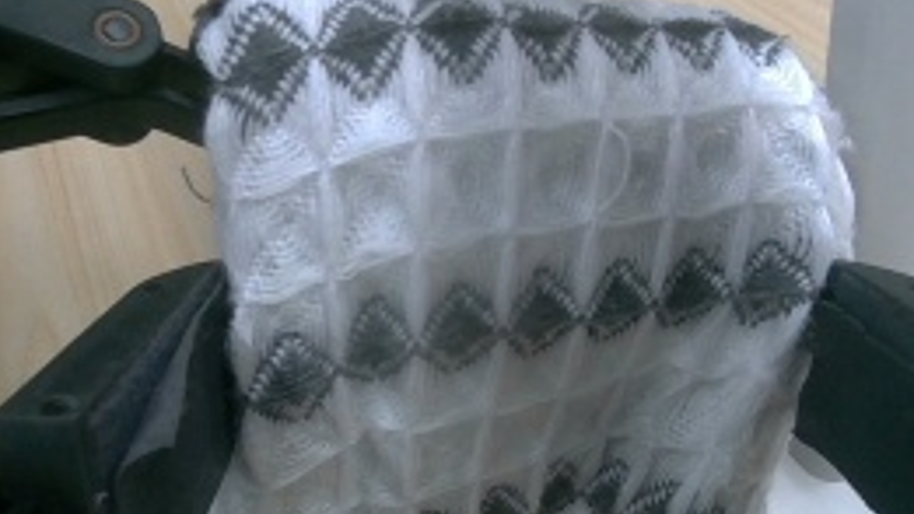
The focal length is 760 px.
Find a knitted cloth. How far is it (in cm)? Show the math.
Position in the image: (534, 190)
Endpoints: (231, 280), (812, 291)
Span in pixels = √((812 - 231)² + (291 - 280)²) = 581 px
Real span ≈ 6.2 cm
Distance from the camera = focal length × real span / span in pixels = 760 × 6.2 / 581 = 8.1 cm
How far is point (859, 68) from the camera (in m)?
0.107
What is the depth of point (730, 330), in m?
0.083
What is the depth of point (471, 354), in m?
0.090
